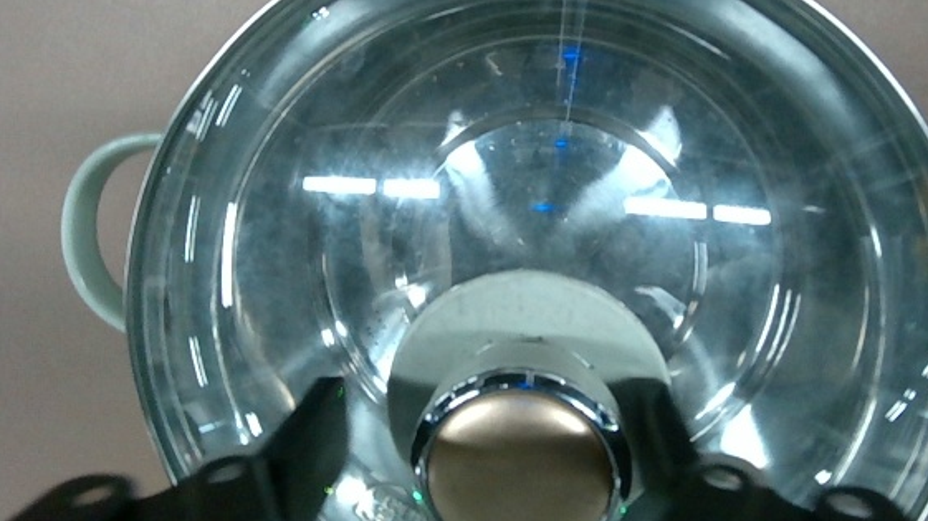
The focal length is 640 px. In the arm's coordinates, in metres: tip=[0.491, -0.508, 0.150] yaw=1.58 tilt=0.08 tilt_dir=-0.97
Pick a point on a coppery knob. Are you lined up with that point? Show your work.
Coppery knob: pixel (520, 472)
Spot straight below the gripper: (492, 428)
Offset right in the image: about 0.011 m
Offset up in the image: about 0.010 m (measured parallel to the ground, though from here the point appears below the landing spot)
Image right, in the arm's axes = (cos(yaw), sin(yaw)) = (cos(1.58), sin(1.58)) = (-0.009, 1.000)
Image up, in the arm's axes = (-sin(yaw), cos(yaw)) = (-1.000, -0.009)
Move = offset right * image right + offset up * image up = 0.011 * (-0.009, 1.000) + 0.010 * (-1.000, -0.009) = (-0.010, 0.011) m
New position = tip + move = (0.491, -0.508) + (-0.010, 0.011) = (0.481, -0.497) m
Distance to move = sqrt((-0.010)^2 + 0.011^2) = 0.015 m
Lined up (within 0.02 m)? 0.015 < 0.02, so yes
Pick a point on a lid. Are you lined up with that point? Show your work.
Lid: pixel (545, 179)
Spot straight below the gripper: (492, 428)
Offset right in the image: about 0.013 m
Offset up in the image: about 0.060 m
Image right, in the arm's axes = (cos(yaw), sin(yaw)) = (cos(1.58), sin(1.58)) = (-0.009, 1.000)
Image up, in the arm's axes = (-sin(yaw), cos(yaw)) = (-1.000, -0.009)
Move = offset right * image right + offset up * image up = 0.013 * (-0.009, 1.000) + 0.060 * (-1.000, -0.009) = (-0.060, 0.012) m
New position = tip + move = (0.491, -0.508) + (-0.060, 0.012) = (0.431, -0.496) m
Distance to move = sqrt((-0.060)^2 + 0.012^2) = 0.061 m
Lined up (within 0.02 m)? 0.061 >= 0.02, so no
